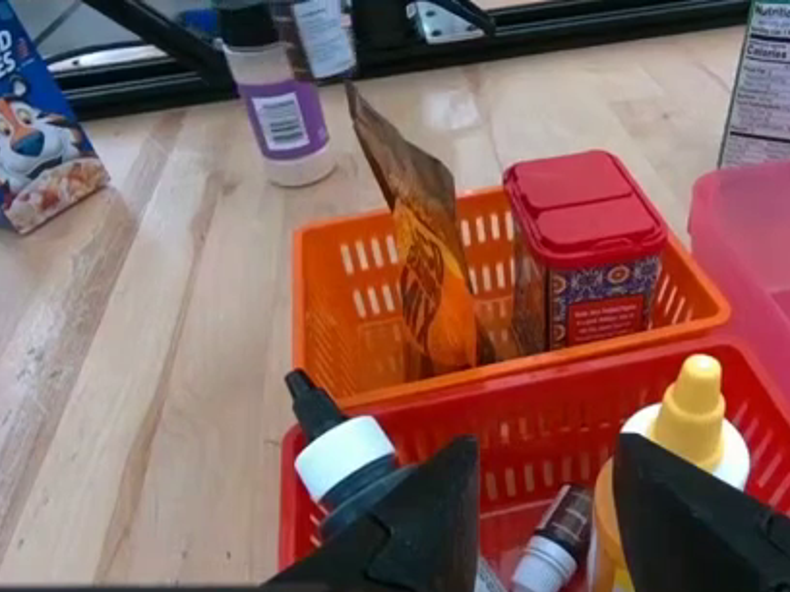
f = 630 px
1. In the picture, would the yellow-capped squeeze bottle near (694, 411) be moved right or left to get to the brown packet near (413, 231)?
Left
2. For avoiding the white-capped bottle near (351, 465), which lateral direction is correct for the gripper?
Right
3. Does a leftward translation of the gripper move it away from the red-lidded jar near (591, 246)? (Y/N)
Y
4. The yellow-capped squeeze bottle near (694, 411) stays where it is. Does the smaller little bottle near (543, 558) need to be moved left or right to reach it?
Right
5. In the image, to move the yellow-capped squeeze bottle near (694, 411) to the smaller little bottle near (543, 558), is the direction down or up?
Down
